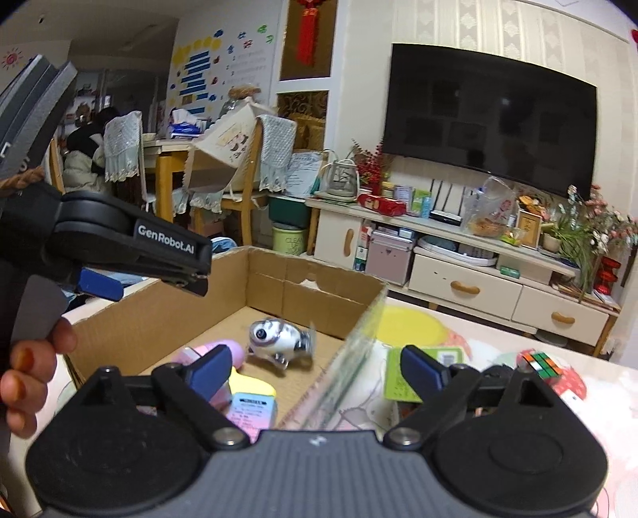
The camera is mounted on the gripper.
> What's farther from the viewpoint: the silver toy animal at <278, 339> or point <394, 44>?
Point <394, 44>.
> camera to point <195, 126> distance pls
I need it in mm.
Approximately 1315 mm.
> Between point <490, 238> and point <335, 314>, which is further from where the shot was taken?
Point <490, 238>.
> At what distance from the camera does point <418, 271> appear, in mm?
Approximately 1241 mm.
> What's the z-distance of point <466, 157> from the camera, in mm?
Approximately 1209 mm.
> Is point <422, 304> more than 500 mm from where the picture was taken?
Yes.
